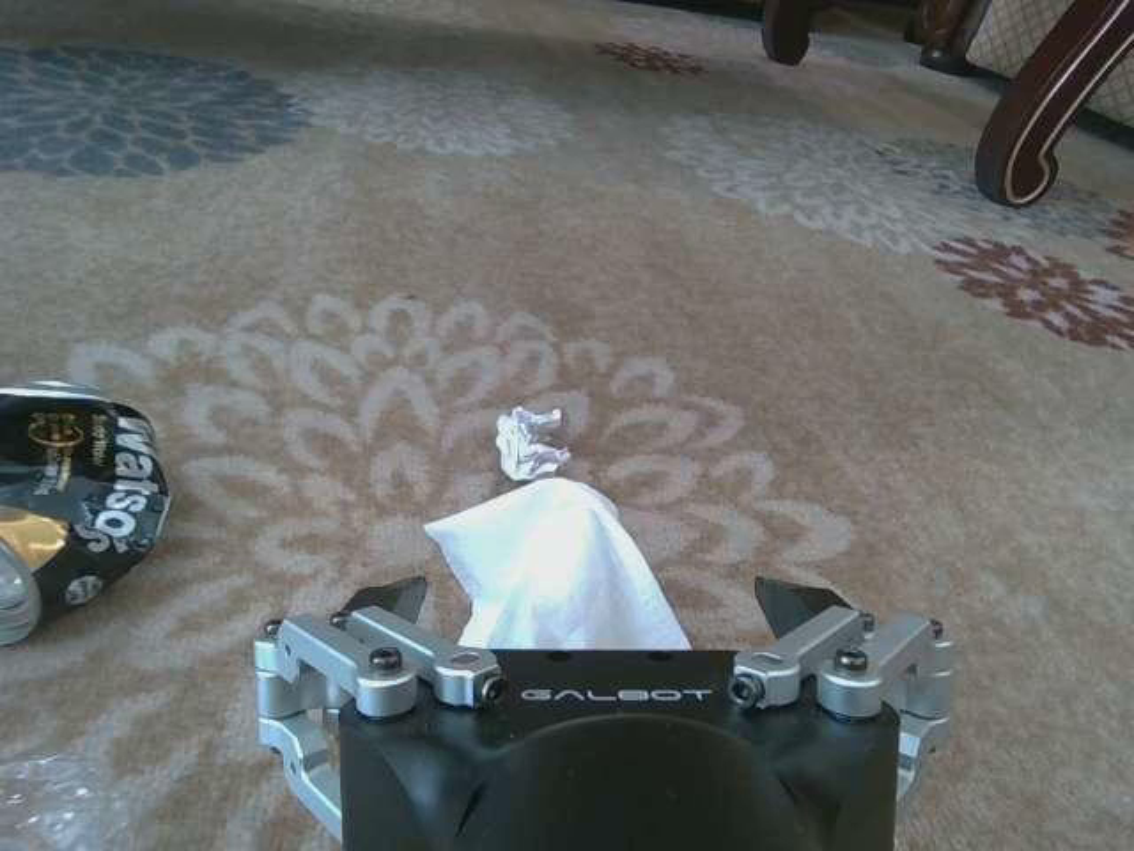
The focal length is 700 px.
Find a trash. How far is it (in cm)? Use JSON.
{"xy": [544, 559], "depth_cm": 24.4}
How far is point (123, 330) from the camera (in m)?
0.396
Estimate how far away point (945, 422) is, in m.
0.455
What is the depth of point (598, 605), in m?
0.233
